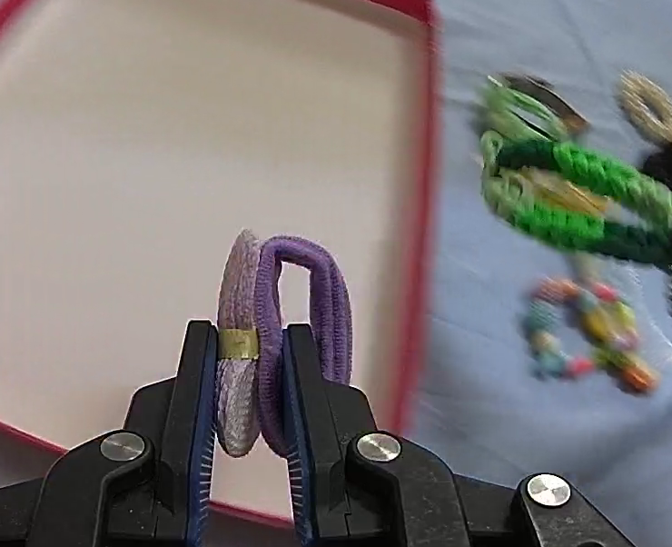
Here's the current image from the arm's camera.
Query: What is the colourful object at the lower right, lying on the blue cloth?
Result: A beaded bracelet
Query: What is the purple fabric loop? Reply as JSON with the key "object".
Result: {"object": "hair tie"}
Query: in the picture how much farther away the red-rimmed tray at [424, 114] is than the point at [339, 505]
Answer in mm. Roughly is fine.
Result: ~201 mm
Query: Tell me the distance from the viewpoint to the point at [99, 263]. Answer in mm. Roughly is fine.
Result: ~193 mm
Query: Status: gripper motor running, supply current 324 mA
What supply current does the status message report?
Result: 324 mA
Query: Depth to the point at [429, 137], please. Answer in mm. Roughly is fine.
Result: ~260 mm
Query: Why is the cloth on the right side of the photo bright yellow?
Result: The cloth on the right isn't yellow; it is light blue.
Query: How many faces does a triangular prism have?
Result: Five faces
